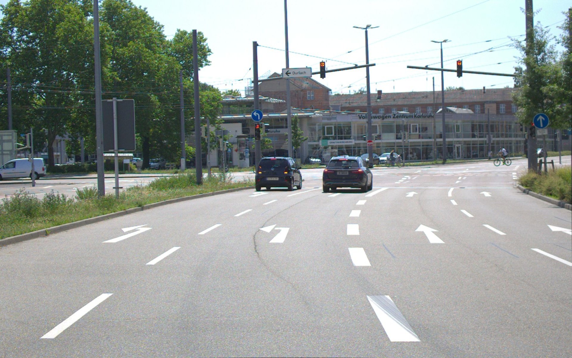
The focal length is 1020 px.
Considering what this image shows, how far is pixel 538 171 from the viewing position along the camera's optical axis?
156 feet

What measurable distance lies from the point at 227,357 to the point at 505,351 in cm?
222

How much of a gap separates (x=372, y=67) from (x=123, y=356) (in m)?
44.4

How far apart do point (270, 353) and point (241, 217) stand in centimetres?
1789

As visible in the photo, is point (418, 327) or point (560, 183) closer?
point (418, 327)

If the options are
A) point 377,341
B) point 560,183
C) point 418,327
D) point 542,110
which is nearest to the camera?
point 377,341

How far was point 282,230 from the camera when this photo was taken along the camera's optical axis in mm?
21684

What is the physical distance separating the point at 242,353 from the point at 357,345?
100cm

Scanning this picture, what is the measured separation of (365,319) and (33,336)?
10.3 ft

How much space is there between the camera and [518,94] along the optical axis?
4375 cm

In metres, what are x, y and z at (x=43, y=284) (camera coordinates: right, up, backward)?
(-2.98, -1.34, -12.62)

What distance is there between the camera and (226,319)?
979 centimetres

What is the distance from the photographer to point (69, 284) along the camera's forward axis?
1239 cm

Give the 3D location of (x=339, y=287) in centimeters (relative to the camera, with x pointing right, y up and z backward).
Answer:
(67, -134, -1235)

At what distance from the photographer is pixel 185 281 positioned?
509 inches

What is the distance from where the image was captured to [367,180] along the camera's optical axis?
41.6 m

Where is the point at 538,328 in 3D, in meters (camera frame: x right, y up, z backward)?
(2.32, -1.38, -9.32)

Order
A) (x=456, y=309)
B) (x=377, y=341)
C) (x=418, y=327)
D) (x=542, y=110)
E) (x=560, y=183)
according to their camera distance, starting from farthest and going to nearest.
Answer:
(x=542, y=110) → (x=560, y=183) → (x=456, y=309) → (x=418, y=327) → (x=377, y=341)

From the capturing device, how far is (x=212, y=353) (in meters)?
8.08

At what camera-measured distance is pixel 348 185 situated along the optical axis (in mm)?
42053

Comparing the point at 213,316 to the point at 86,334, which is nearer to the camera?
the point at 86,334

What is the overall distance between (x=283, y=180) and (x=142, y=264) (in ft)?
94.9

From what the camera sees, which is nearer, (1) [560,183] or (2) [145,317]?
(2) [145,317]
